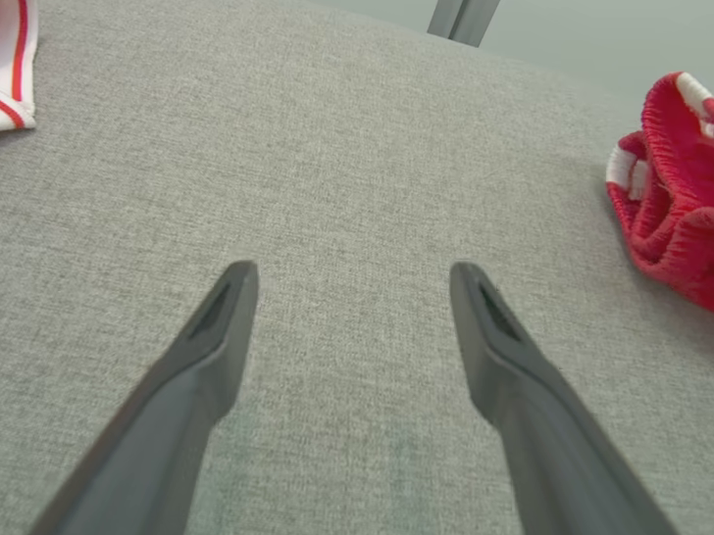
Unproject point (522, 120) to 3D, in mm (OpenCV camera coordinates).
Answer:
(98, -88, 285)

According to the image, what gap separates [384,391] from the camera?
0.15 meters

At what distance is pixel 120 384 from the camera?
0.13 m

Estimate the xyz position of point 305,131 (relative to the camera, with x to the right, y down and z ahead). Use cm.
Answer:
(-2.4, -6.3, 22.0)

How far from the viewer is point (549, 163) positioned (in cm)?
25.8

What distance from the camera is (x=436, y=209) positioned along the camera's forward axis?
209 mm

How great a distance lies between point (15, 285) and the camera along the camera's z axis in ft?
0.46

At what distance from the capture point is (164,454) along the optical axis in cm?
6.6

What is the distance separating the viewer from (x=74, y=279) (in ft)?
0.48

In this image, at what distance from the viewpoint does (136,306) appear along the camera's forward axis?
5.78 inches

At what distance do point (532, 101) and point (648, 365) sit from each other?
0.19m

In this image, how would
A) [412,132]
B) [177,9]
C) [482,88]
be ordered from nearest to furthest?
[412,132] < [177,9] < [482,88]

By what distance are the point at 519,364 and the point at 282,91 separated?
20.1cm

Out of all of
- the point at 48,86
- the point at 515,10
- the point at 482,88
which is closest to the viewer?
the point at 48,86

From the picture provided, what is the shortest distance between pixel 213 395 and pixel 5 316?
0.10 meters

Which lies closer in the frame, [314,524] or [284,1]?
[314,524]

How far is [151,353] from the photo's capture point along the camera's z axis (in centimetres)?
14.0

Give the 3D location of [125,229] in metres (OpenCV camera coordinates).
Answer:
(-0.080, -0.013, 0.162)

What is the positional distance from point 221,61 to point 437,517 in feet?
0.74

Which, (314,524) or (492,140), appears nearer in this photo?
(314,524)

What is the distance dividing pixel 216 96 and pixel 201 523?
18.0cm

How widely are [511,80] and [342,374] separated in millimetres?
267

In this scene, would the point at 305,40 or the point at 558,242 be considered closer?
the point at 558,242
